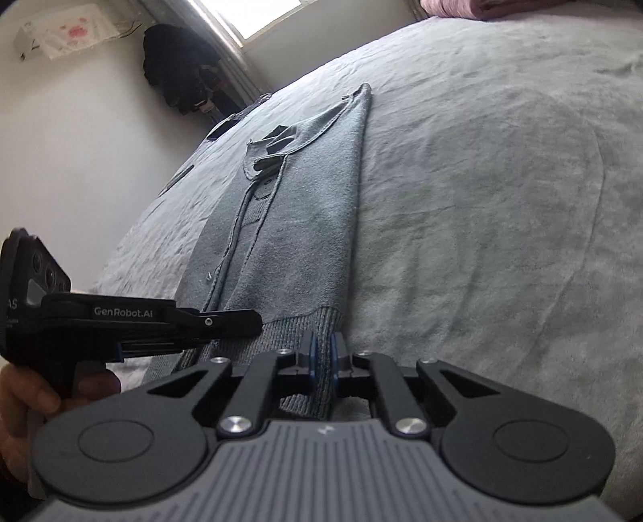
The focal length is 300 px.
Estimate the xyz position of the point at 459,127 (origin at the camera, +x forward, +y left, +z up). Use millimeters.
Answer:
(254, -136, 140)

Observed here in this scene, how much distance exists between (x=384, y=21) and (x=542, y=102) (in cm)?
235.8

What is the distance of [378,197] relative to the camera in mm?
247

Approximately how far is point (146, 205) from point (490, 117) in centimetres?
209.1

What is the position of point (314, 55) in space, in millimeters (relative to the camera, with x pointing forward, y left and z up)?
(2055, 81, 1776)

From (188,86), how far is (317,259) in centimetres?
252.1

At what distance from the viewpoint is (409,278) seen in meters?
0.18

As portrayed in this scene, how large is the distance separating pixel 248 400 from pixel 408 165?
0.25m

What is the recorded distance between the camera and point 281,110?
34.16 inches

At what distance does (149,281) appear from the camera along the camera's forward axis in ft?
1.47

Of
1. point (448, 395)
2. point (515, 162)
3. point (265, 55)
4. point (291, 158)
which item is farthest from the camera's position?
point (265, 55)

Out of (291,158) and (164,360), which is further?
(291,158)

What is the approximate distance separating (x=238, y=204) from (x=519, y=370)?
0.38 m

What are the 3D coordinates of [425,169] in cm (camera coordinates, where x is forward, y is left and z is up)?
(24.1, -8.9, 8.5)

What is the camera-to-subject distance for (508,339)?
4.64 inches

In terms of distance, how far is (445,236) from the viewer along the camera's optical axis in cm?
18.2

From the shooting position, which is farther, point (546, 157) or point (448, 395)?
point (546, 157)

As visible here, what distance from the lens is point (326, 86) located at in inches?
30.21

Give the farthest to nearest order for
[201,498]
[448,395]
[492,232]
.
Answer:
[492,232]
[448,395]
[201,498]

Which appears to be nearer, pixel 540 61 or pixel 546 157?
pixel 546 157

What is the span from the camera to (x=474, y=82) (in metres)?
0.31

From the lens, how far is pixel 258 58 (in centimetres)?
211.6

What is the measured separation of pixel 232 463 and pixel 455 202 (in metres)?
0.21
